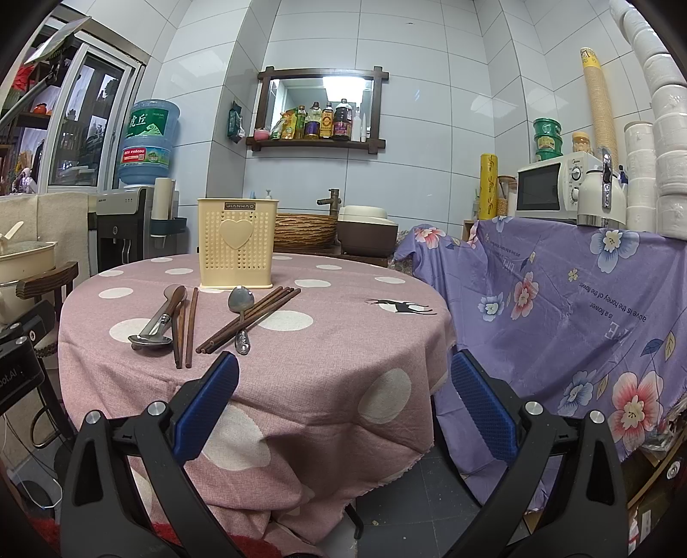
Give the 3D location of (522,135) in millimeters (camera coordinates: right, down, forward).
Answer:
(917, -728, 988)

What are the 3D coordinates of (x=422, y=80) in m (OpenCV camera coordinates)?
(0.473, -1.189, 1.222)

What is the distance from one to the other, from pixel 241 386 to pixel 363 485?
25.0 centimetres

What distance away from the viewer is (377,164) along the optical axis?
1.349 meters

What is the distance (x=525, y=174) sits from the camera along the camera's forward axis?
90.0cm

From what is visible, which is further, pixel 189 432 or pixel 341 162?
pixel 341 162

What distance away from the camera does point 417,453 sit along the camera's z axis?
295mm

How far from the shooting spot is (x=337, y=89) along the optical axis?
4.156ft

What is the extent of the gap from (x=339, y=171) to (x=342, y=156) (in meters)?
0.087

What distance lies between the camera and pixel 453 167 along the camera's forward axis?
1.334 meters

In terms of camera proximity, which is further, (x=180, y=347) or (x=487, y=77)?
(x=487, y=77)

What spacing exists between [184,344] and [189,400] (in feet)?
0.612

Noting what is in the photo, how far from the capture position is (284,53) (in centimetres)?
120.1

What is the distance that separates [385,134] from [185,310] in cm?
138.2

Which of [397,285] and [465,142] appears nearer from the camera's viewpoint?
[397,285]

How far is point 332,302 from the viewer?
1.337ft

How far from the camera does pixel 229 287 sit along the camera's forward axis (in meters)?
0.427
